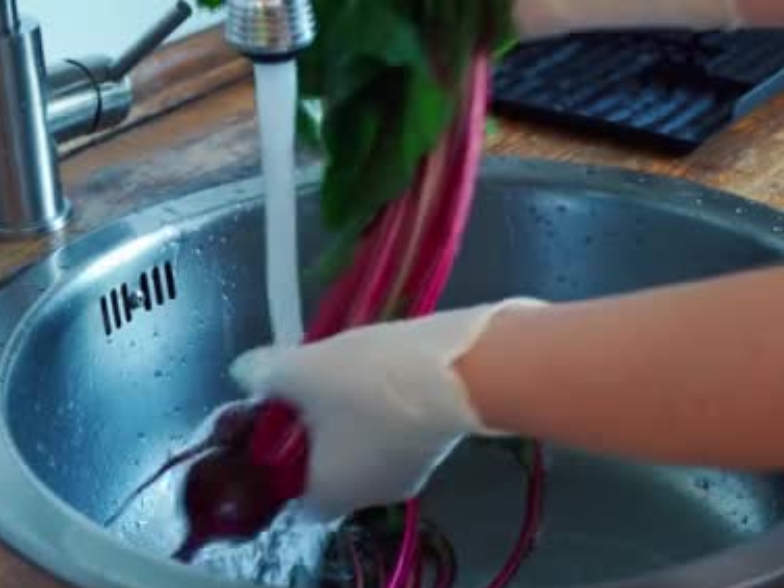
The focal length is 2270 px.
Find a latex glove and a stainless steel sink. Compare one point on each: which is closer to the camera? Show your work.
Latex glove: pixel (375, 404), depth ≈ 89.1 cm
Stainless steel sink: pixel (202, 308), depth ≈ 115.5 cm
Comparison: 89.1 < 115.5
Answer: latex glove
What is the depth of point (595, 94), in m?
1.28
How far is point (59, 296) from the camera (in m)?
1.06
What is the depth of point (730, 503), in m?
1.17
